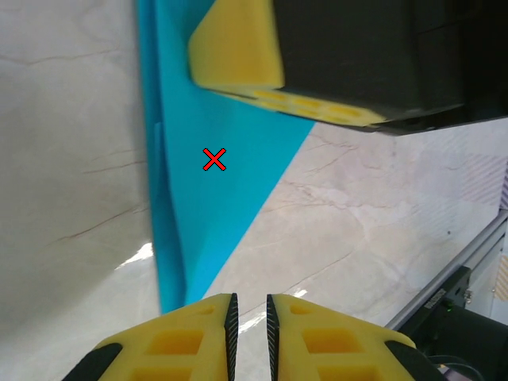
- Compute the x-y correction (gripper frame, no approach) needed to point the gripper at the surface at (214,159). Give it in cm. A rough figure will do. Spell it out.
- left: one centimetre and up: three centimetres
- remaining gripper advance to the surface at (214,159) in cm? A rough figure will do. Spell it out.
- five centimetres
